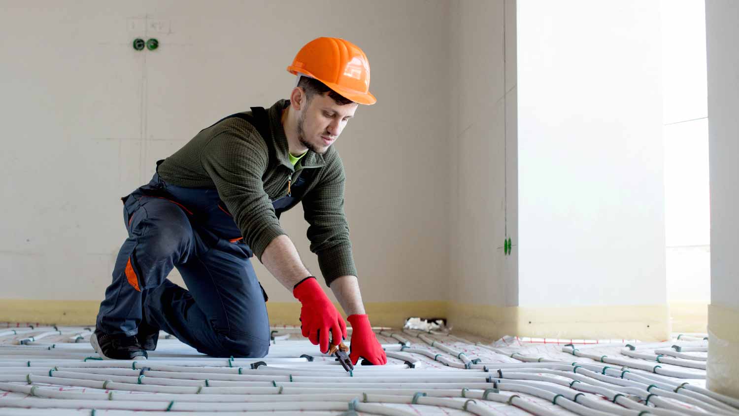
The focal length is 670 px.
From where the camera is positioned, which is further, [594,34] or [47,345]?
[594,34]

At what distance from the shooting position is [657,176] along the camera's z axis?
3.11 metres

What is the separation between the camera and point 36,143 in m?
3.92

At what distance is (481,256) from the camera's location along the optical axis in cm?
350

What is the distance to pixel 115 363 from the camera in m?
1.93

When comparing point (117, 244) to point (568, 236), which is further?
point (117, 244)

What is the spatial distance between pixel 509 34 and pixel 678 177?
55.1 inches

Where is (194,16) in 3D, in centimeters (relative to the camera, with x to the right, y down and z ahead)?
(-105, -115, 403)

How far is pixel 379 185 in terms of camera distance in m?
4.05

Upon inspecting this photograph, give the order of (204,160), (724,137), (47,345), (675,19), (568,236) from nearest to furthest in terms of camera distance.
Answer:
(724,137) < (204,160) < (47,345) < (568,236) < (675,19)

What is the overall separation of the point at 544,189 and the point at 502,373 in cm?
141

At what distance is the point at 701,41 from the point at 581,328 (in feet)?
6.03

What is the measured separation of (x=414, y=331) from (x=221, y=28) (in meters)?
2.11

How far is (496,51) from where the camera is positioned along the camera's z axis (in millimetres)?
3326

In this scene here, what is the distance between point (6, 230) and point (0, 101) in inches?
30.0

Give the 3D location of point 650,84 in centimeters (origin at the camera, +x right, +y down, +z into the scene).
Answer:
(132, -58, 316)

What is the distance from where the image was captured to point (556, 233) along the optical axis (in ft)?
9.93

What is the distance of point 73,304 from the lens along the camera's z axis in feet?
12.6

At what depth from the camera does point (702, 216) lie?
3.69 m

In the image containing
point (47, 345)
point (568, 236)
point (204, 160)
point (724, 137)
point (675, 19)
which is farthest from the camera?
point (675, 19)

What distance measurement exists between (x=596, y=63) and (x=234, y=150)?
6.47 feet

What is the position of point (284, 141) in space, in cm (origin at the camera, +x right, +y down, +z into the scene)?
(-26, -20, 202)

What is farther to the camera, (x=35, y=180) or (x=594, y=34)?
(x=35, y=180)
